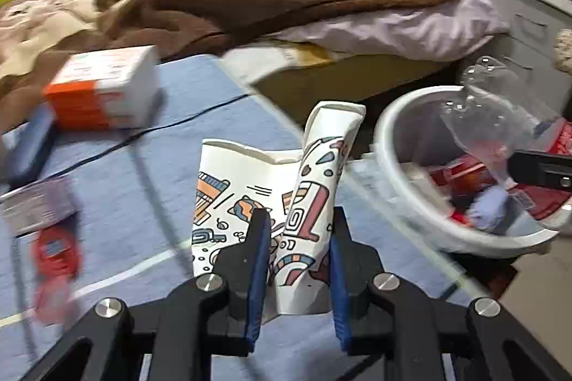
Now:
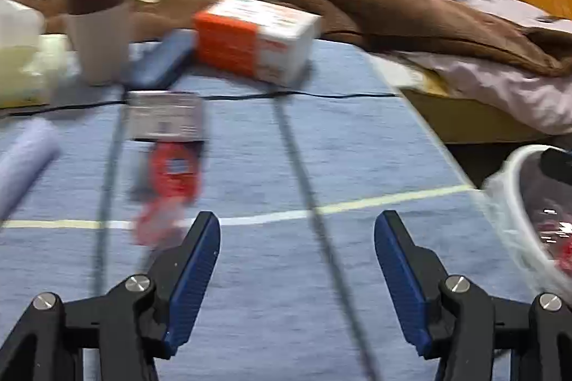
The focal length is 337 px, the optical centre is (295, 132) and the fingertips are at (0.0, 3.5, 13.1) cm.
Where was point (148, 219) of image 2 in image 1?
[46, 303]
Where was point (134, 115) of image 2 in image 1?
[7, 217]
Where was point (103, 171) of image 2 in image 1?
[12, 268]
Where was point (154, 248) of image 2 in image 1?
[64, 325]
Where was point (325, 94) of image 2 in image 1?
[176, 120]
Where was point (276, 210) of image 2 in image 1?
[147, 257]
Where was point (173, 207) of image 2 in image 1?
[62, 286]
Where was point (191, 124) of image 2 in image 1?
[48, 210]
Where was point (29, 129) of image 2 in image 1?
out of view
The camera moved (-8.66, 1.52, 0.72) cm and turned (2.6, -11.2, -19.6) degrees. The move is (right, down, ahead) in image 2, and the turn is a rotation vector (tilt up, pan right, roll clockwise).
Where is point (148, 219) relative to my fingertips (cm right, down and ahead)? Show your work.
Same point in image 1: (46, 303)
Lens distortion: too large to triangulate
Depth by eye ≈ 18.6 cm
Right of the camera ≈ -8.9 cm
Down from the camera ≈ 5.3 cm
Offset = (right, down, depth) - fingertips = (-8.9, 5.3, 18.6) - (0.0, 3.5, 13.1) = (-8.9, 1.8, 5.5) cm
Between the fingers? no
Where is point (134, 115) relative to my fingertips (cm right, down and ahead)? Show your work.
Same point in image 1: (7, 217)
Lens distortion: too large to triangulate
Depth by eye ≈ 22.7 cm
Right of the camera ≈ -11.8 cm
Down from the camera ≈ -1.3 cm
Offset = (right, down, depth) - fingertips = (-11.8, -1.3, 22.7) - (0.0, 3.5, 13.1) = (-11.8, -4.8, 9.6) cm
Between the fingers? no
